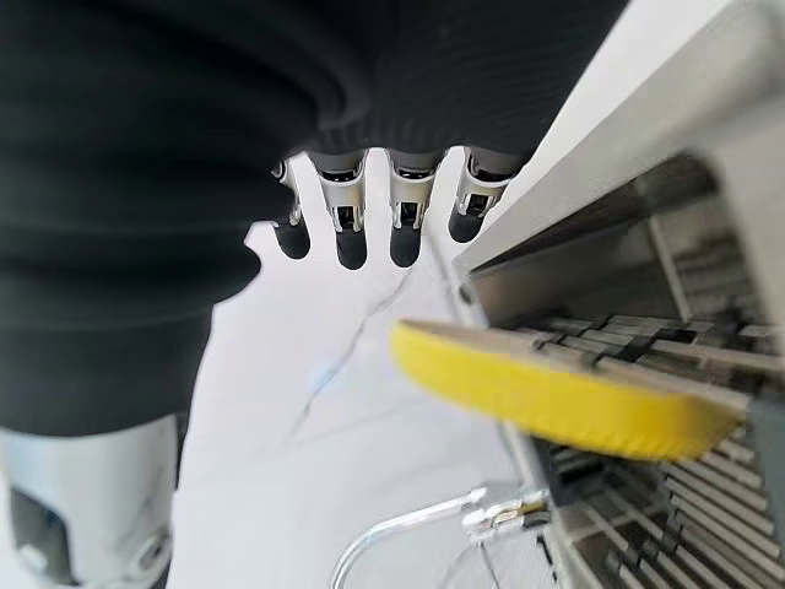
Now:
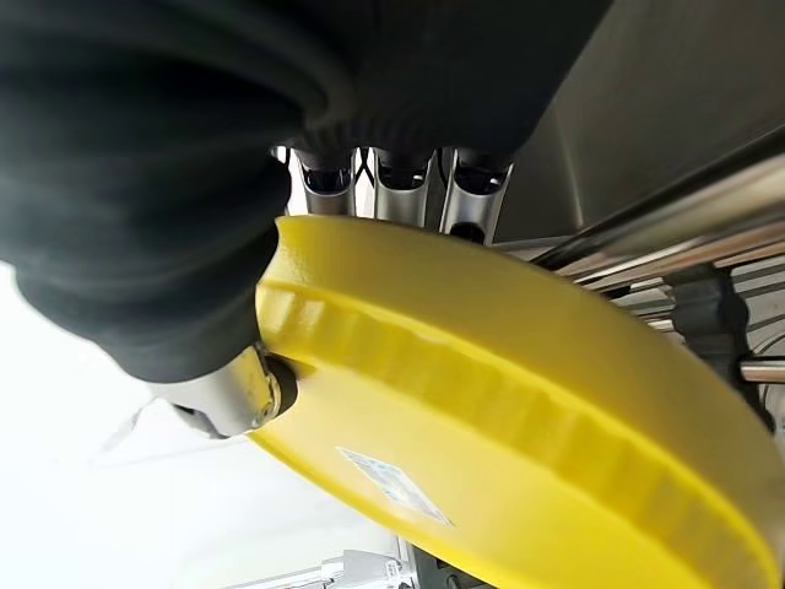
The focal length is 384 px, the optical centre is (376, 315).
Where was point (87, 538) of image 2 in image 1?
[273, 504]
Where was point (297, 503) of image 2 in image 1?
[420, 457]
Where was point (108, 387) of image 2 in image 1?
[259, 395]
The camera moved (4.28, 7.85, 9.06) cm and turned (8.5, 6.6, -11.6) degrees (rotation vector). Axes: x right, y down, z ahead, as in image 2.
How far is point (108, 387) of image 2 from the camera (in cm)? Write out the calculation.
Same point in image 1: (259, 395)
Lens distortion: small
Without the rotation = (259, 395) rotated by (-8.5, -6.6, 11.6) degrees = (182, 429)
Shift in x = 182 - 108 = 74 px
Pixels from centre = 182 - 376 = -194 px
Depth = (focal length * move right - pixels from centre * move ahead) / shift = (384 * 4.28 - (-194) * 9.06) / 74 = (1643.52 - (-1757.64)) / 74 = 3401.16 / 74 = 46.0 cm
